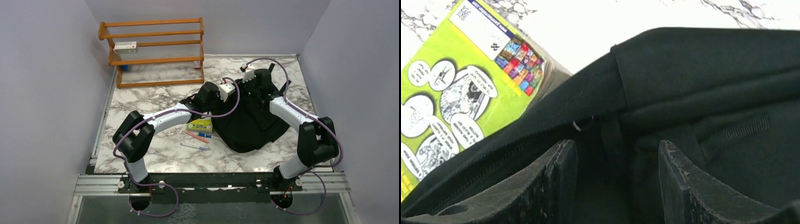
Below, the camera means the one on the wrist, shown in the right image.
[request] How far is the bag at pixel (795, 119) from where the fingertips are? Round it.
[reply] ~5 inches.
